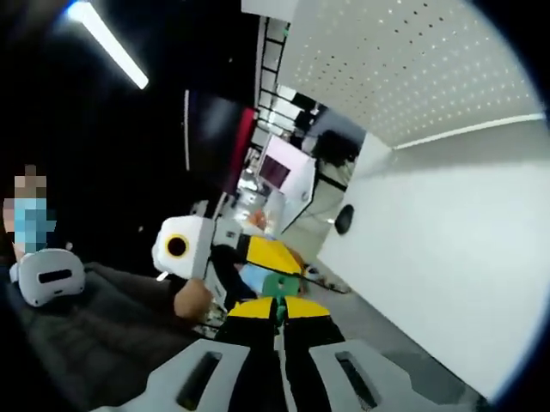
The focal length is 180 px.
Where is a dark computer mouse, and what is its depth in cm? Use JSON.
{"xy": [342, 223], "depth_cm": 53.5}
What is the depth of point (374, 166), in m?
0.509
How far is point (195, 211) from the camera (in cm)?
478.3
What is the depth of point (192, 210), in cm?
452.7
